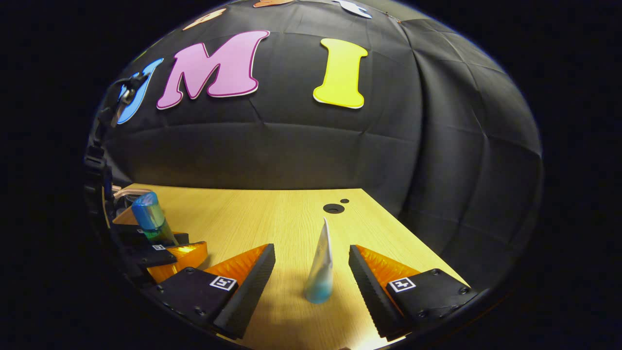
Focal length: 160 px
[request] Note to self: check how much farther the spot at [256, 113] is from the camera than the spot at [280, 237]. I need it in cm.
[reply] 9.1 cm
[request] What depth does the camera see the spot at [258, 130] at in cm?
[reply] 39.9 cm
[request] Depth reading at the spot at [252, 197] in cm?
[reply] 44.7 cm
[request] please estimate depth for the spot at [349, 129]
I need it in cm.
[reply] 44.6 cm
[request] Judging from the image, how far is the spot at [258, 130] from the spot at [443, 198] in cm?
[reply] 69.7 cm
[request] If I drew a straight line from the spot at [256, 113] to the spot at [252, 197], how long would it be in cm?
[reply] 28.1 cm
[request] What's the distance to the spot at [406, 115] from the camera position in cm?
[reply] 45.7 cm
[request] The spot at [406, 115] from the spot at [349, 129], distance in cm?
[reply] 26.1 cm
